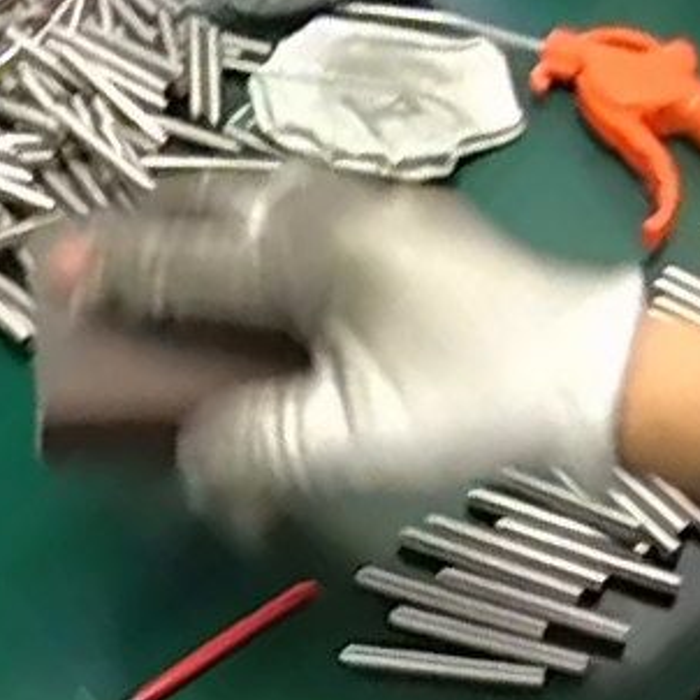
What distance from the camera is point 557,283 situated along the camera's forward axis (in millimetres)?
313

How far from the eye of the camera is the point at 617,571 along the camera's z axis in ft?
1.307

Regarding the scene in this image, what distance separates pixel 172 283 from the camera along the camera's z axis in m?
0.317

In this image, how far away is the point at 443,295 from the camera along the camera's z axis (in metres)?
0.304

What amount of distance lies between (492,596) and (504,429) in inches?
4.51

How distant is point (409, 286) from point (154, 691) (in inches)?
5.84

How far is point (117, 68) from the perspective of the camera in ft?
1.857

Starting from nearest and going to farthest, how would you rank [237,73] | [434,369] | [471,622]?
[434,369] → [471,622] → [237,73]

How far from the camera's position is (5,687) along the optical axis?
37.2 cm

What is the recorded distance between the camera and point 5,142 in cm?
51.6

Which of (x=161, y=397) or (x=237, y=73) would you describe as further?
(x=237, y=73)

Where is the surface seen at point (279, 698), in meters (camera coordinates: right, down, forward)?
(-0.020, 0.100, 0.370)

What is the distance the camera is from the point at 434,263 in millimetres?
311

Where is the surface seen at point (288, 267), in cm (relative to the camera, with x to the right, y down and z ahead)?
(-1.4, -1.9, 30.7)

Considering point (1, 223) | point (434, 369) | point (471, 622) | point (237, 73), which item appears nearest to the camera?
point (434, 369)

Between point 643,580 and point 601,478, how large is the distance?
0.111 m

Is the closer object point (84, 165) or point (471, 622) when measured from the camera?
point (471, 622)

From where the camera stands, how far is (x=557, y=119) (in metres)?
0.581

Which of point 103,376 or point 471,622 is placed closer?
point 103,376

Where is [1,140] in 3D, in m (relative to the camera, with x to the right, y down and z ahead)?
(-0.137, -0.082, 0.517)

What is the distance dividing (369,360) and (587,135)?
1.006ft

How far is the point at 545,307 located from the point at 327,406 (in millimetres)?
56
